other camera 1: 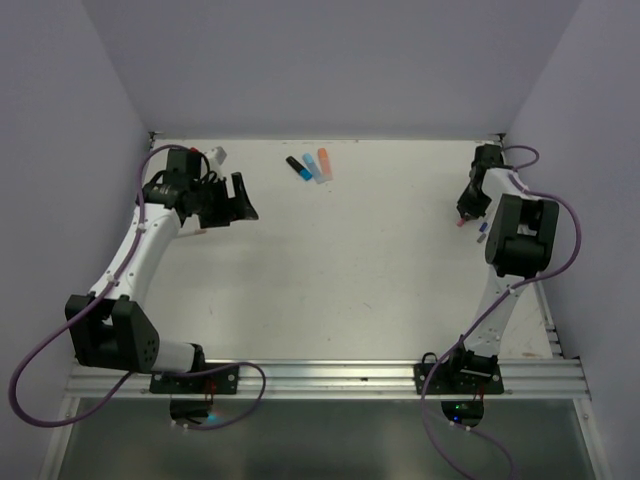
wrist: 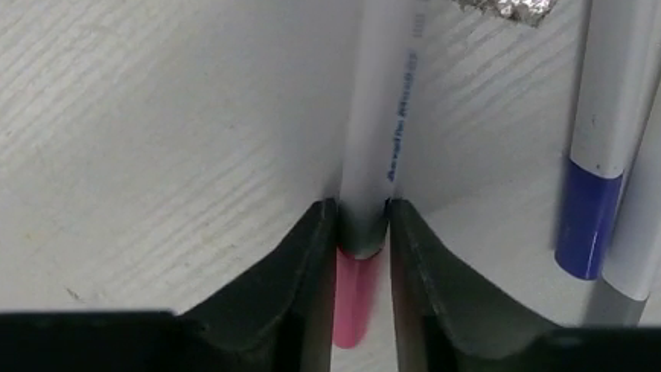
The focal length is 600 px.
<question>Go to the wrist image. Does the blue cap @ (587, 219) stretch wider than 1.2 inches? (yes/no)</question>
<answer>No.</answer>
